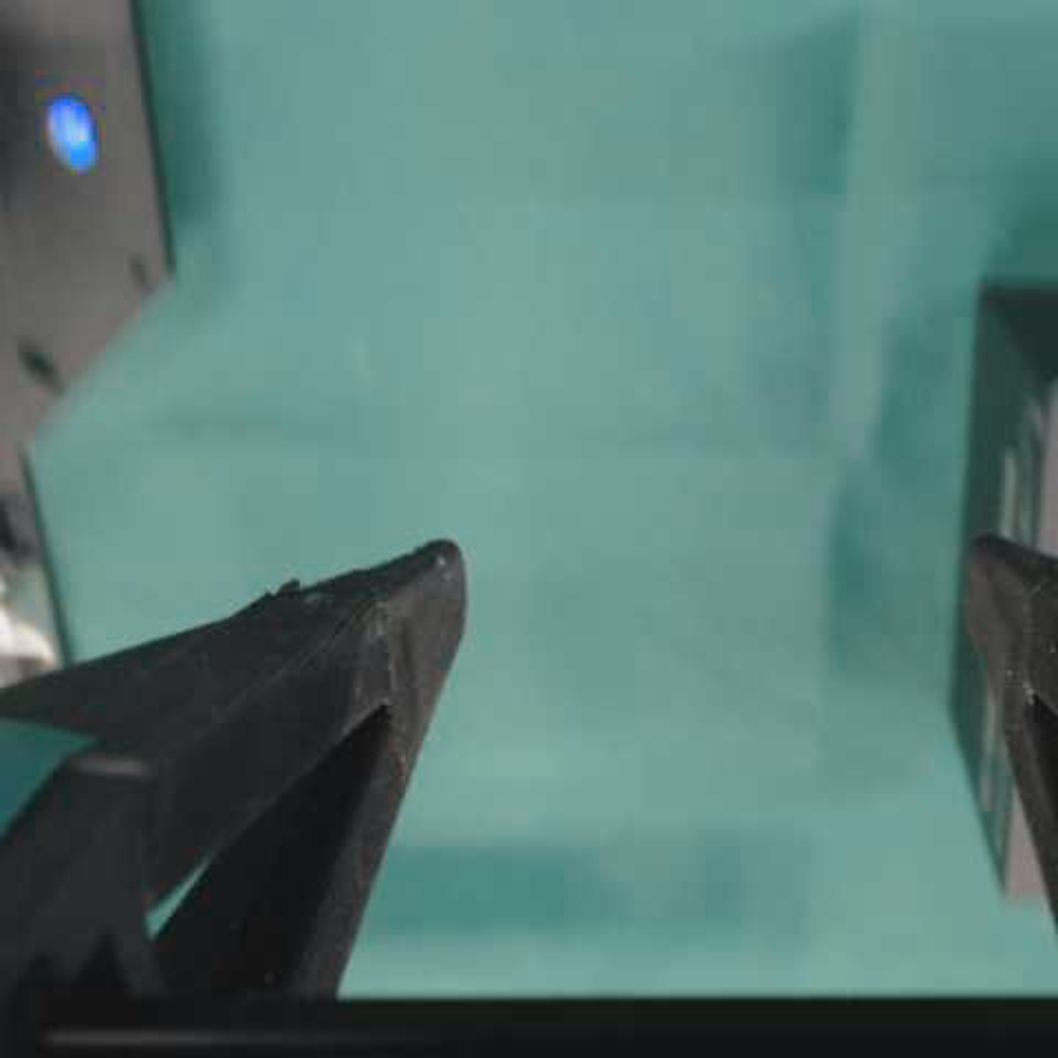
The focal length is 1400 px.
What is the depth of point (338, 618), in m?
0.129
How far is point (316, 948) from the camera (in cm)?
12.6
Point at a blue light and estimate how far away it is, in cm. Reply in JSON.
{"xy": [71, 120], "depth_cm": 36.2}
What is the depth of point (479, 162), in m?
0.375
